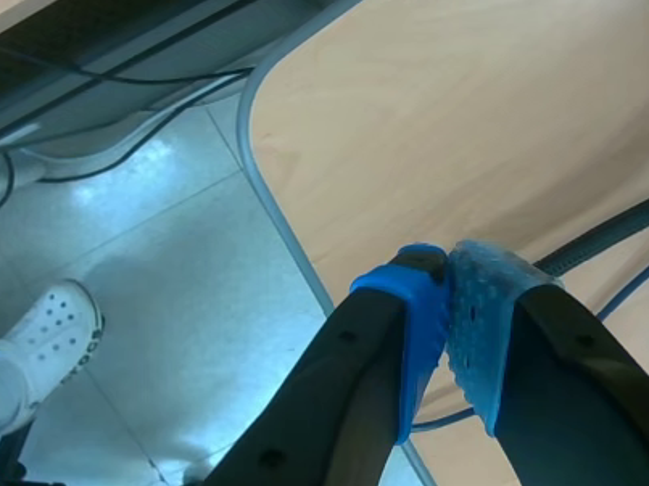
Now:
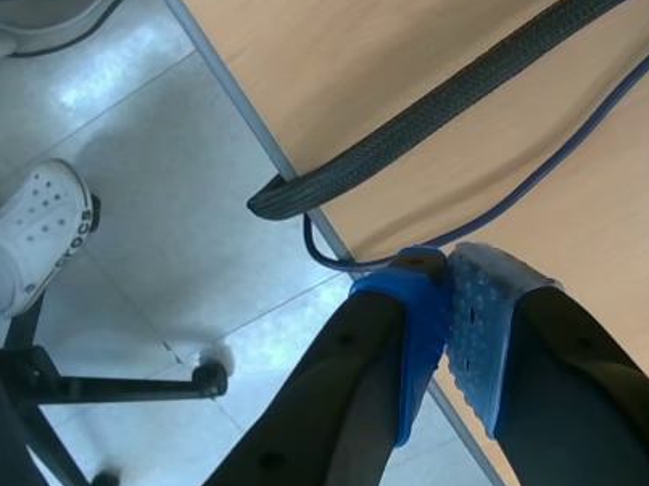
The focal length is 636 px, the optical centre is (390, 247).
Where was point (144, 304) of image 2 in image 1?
[134, 421]
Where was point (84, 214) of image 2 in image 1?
[94, 334]
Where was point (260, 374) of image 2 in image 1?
out of view
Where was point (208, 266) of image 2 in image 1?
[203, 385]
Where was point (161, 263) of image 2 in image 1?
[157, 380]
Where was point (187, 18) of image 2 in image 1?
[285, 227]
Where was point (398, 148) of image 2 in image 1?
hidden
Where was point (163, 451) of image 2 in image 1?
out of view
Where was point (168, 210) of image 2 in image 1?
[169, 329]
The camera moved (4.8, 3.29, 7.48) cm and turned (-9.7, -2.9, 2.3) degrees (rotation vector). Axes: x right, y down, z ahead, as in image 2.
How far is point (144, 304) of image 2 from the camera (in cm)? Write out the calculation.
Same point in image 1: (134, 421)
Lens distortion: small
With the camera's turn undone = (134, 421) rotated by (9.7, 2.9, -2.3) degrees = (183, 316)
Shift in x = 183 - 144 = 39 px
Pixels from centre = 183 - 390 = -207 px
Depth = (focal length * move right - pixels from centre * move ahead) / shift = (636 * 4.8 - (-207) * 7.48) / 39 = (3052.8 - (-1548.36)) / 39 = 4601.16 / 39 = 118.0 cm
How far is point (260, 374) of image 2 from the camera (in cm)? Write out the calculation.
Same point in image 1: out of view, so can't triangulate
Depth: about 124.9 cm
